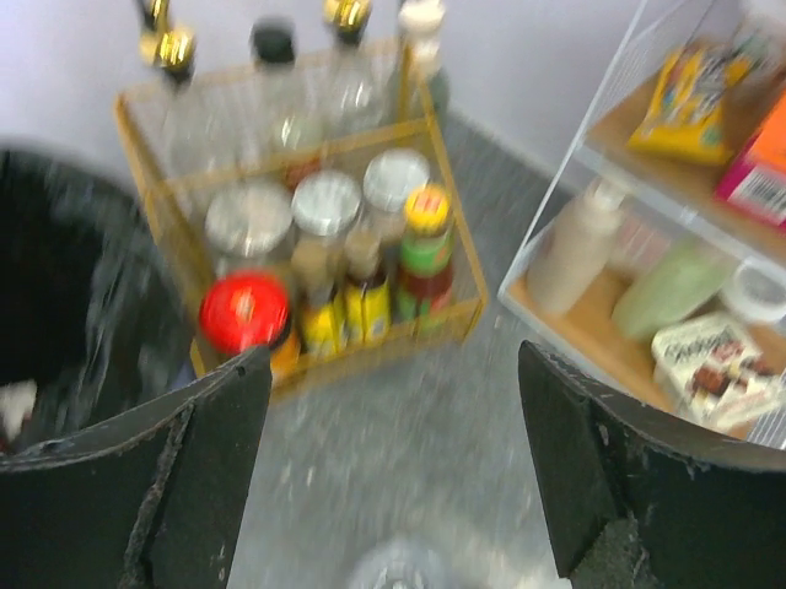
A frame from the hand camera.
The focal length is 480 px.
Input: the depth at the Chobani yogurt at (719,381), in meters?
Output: The Chobani yogurt at (719,381) has a depth from the camera of 0.482 meters.
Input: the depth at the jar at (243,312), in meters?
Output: The jar at (243,312) has a depth from the camera of 0.359 meters.
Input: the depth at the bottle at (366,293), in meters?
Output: The bottle at (366,293) has a depth from the camera of 0.417 meters.
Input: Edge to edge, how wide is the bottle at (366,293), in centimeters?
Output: The bottle at (366,293) is roughly 3.7 centimeters across.
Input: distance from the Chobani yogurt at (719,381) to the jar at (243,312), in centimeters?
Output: As the crow flies, the Chobani yogurt at (719,381) to the jar at (243,312) is 46.2 centimeters.
